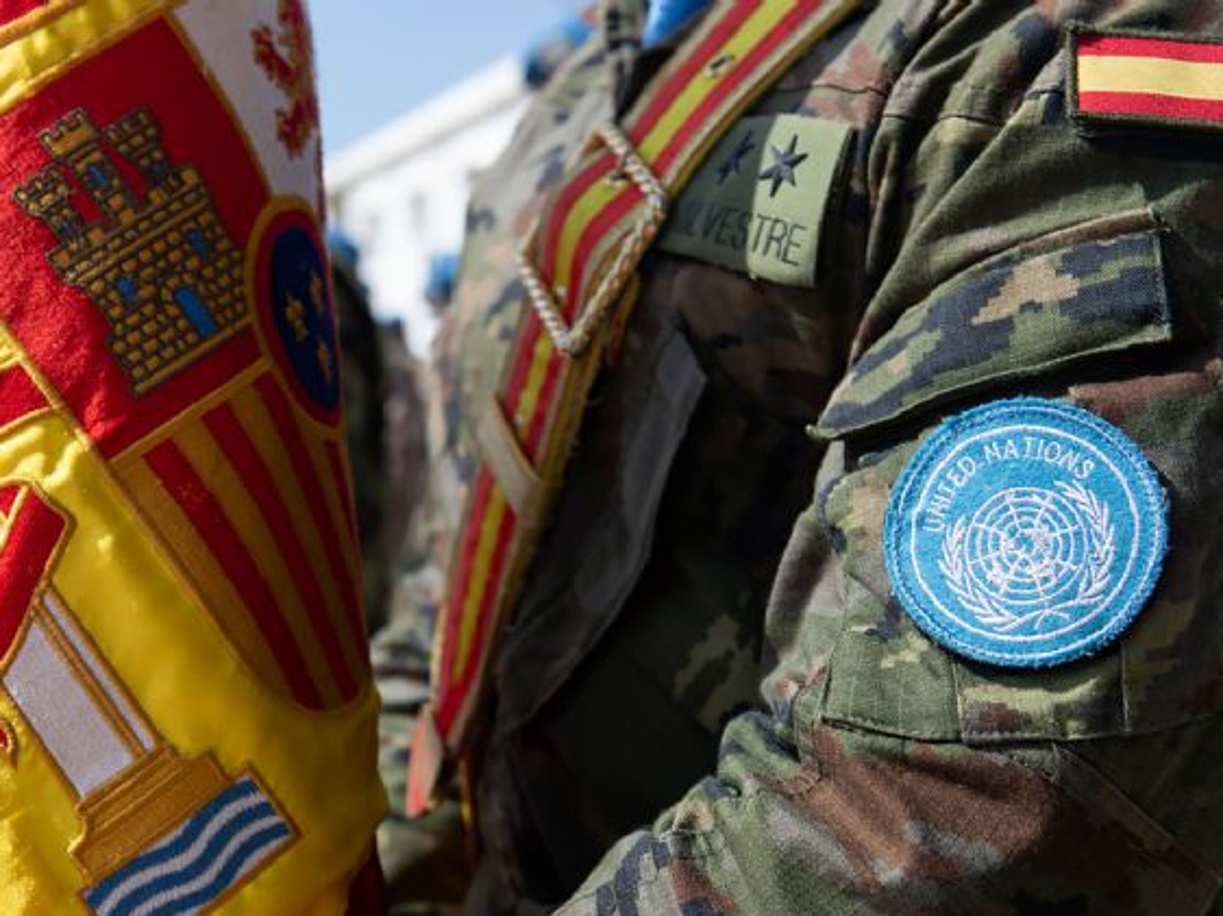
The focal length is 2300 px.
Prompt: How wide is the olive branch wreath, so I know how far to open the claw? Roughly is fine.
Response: 5 centimetres

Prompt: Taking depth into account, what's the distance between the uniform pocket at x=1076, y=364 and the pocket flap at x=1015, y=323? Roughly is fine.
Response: 2 centimetres

